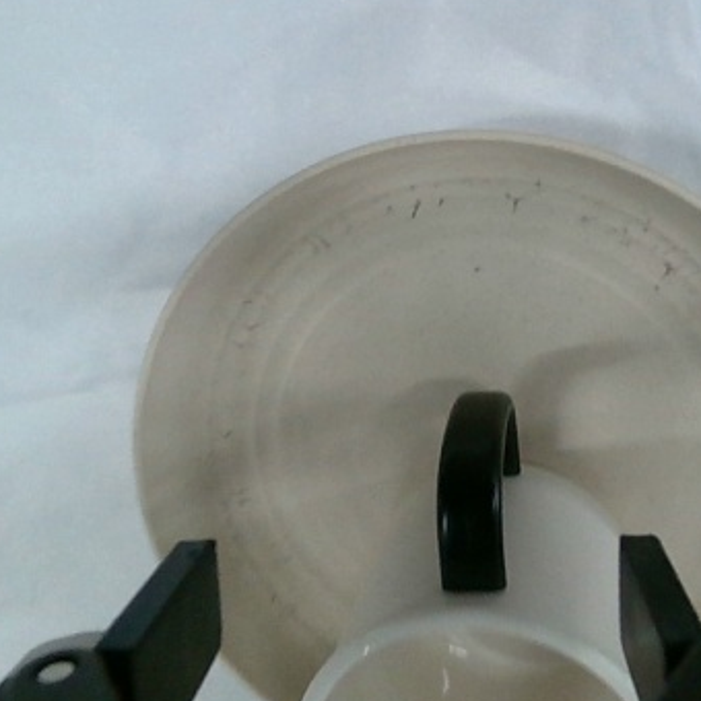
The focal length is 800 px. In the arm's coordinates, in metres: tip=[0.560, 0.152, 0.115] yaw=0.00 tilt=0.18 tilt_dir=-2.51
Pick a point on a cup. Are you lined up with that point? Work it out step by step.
Cup: at (477, 650)
Spot straight below the gripper: (445, 485)
Error right in the image ~ 0.001 m
Error up in the image ~ -0.084 m
Image right, in the arm's axes = (cos(yaw), sin(yaw)) = (cos(0.00), sin(0.00)) = (1.000, 0.000)
Image up, in the arm's axes = (-sin(yaw), cos(yaw)) = (0.000, 1.000)
Move = error right * image right + error up * image up = 0.001 * (1.000, 0.000) + (-0.084) * (0.000, 1.000) = (0.001, -0.084) m
Goal = tip + move = (0.560, 0.152) + (0.001, -0.084) = (0.561, 0.068) m
Distance to move = sqrt(0.001**2 + (-0.084)**2) = 0.084 m
Lined up (within 0.02 m)? 0.084 >= 0.02, so no
